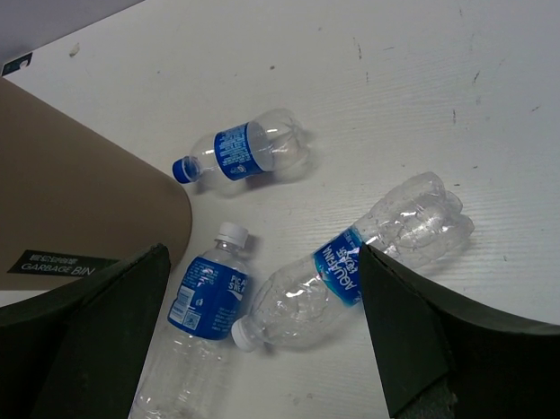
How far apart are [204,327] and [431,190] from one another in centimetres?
23.2

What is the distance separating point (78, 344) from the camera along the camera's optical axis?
0.082m

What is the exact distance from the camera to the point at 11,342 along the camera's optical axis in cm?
6.1

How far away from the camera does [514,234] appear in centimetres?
28.8

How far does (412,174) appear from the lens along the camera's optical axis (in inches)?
13.29

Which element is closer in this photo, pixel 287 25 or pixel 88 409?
pixel 88 409

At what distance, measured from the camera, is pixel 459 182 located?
0.317 m

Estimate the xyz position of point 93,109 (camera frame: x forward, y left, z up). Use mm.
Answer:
(596, 318, 172)

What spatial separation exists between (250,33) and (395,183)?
0.982 ft

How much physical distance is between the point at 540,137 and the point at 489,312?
294mm

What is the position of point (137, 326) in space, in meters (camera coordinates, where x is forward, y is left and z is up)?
(0.116, 0.047, -0.039)

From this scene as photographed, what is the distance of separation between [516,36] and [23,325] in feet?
1.382

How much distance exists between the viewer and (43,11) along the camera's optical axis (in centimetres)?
65.8

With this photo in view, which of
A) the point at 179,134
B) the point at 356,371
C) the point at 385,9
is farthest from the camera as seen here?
the point at 179,134

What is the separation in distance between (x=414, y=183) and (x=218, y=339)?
230 mm

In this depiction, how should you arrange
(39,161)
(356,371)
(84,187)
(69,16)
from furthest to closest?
1. (69,16)
2. (356,371)
3. (84,187)
4. (39,161)

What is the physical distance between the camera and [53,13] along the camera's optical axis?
26.05 inches

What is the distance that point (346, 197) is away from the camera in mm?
361

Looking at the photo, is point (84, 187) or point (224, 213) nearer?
point (84, 187)

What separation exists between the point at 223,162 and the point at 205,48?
238mm

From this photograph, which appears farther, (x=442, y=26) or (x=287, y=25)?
(x=287, y=25)

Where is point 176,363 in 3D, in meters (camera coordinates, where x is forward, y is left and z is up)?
(0.393, 0.117, -0.175)

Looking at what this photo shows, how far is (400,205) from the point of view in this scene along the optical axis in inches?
10.80
